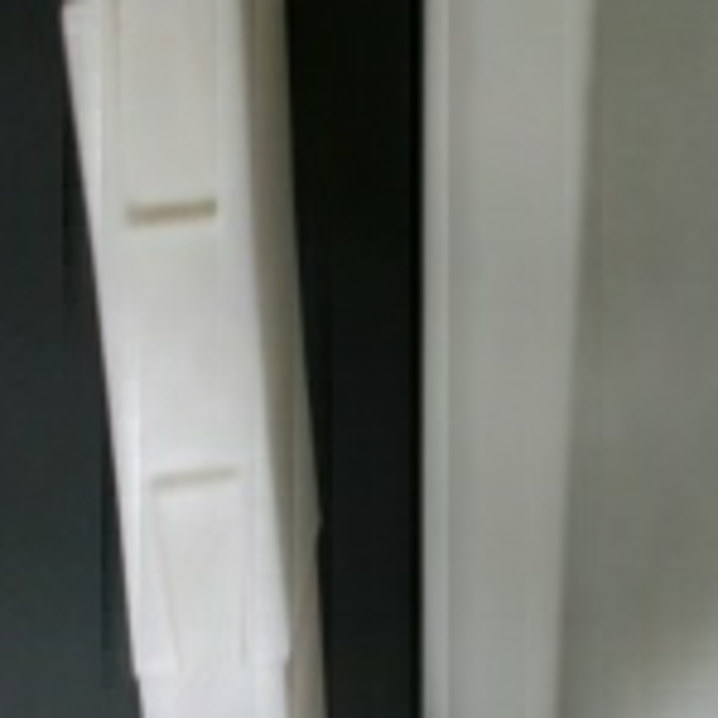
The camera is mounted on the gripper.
Could you estimate how far point x=339, y=50 is from the camera? (in inches)
It's about 5 in away.
Check whether the distance from the camera to point x=214, y=604 exceeds 2 in. Yes or no?
yes
Could you figure out which of point x=392, y=440 and point x=638, y=691 is farther away?
Looks like point x=392, y=440.
What's farther from the viewpoint: point x=248, y=21 or point x=118, y=691?
Point x=118, y=691, I'd say.
Could you estimate how far point x=715, y=108 is from the camera? (in inches)
I'd say 3 in.
